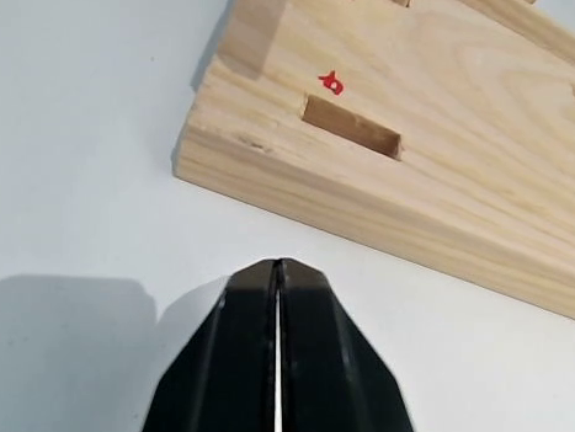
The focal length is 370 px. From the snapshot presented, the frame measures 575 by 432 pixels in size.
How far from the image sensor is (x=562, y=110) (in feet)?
0.617

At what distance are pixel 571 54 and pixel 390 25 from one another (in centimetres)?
13.4

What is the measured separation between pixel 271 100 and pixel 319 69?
26mm

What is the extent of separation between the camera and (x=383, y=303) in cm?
13.2

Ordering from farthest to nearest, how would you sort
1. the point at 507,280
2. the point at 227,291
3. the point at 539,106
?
1. the point at 539,106
2. the point at 507,280
3. the point at 227,291

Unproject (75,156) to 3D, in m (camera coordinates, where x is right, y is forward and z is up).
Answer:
(-0.067, 0.118, 0.019)

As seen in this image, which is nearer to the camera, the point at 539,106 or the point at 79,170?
the point at 79,170

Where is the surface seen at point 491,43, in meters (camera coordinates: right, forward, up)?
(0.099, 0.191, 0.083)

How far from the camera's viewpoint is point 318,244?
13.3 centimetres

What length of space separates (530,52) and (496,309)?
0.139 m

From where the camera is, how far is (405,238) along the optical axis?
133 millimetres

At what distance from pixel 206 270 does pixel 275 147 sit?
43mm

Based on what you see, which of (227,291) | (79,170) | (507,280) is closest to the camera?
(227,291)

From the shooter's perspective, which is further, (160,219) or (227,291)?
(160,219)

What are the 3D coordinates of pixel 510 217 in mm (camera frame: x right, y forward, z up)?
(81, 139, -1)

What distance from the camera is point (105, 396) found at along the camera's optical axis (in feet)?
0.300

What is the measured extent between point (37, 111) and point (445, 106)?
0.478 feet

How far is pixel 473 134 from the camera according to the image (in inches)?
5.96

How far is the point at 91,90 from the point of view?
13.2cm

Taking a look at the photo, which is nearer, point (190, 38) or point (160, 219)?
point (160, 219)

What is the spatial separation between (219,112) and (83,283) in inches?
2.44

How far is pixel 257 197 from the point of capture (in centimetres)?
12.6

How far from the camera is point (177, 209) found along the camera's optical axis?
0.122 m
